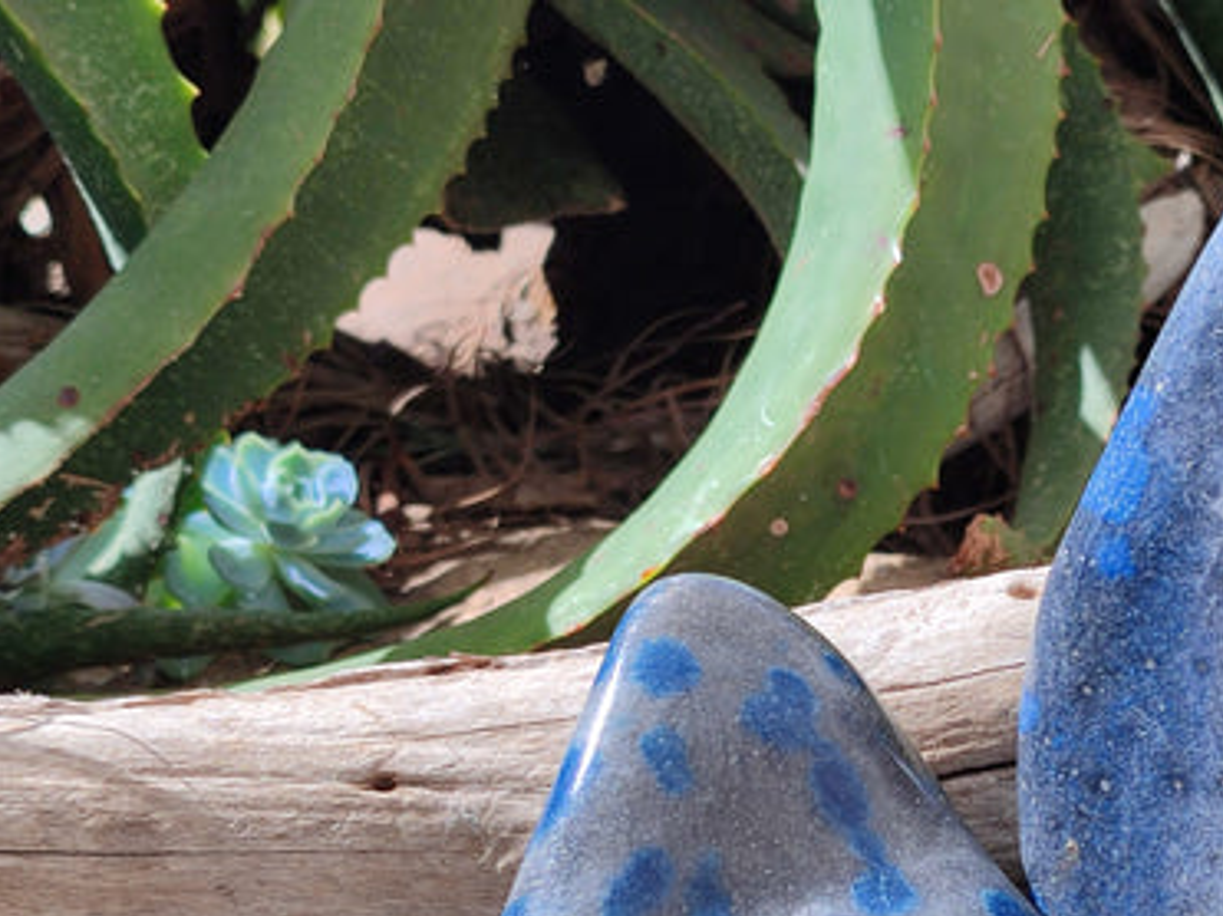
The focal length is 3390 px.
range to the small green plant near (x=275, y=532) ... 702mm
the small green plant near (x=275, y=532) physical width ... 45mm
